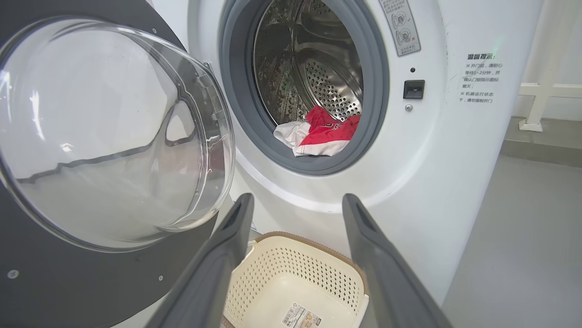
[request] Please report the distance between the lens and the spot at pixel (401, 156). In cm, please.
[reply] 32.4 cm
[request] At what distance from the camera does the spot at pixel (227, 24) appear, in cm?
[reply] 38.6 cm
[request] Distance from camera: which is greater, the spot at pixel (388, 16) or the spot at pixel (391, 178)?
[reply] the spot at pixel (391, 178)
[request] The spot at pixel (510, 252) — depth, in cm?
[reply] 56.4 cm
